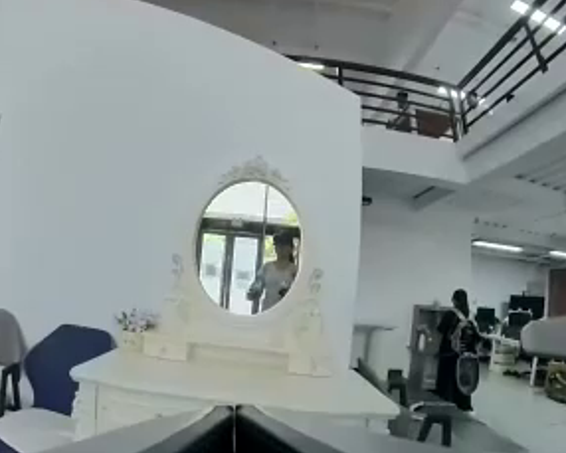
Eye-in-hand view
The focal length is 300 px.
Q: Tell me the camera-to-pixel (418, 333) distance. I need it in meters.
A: Pixel (418, 333) sits 4.00 m from the camera.
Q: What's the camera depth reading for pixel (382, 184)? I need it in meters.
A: The distance between the lens and pixel (382, 184) is 3.82 m.
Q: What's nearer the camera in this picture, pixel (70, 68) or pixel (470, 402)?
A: Between pixel (70, 68) and pixel (470, 402), the one closer to the camera is pixel (70, 68).
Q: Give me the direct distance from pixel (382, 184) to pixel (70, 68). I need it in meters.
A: Measured point to point, pixel (382, 184) and pixel (70, 68) are 3.48 m apart.
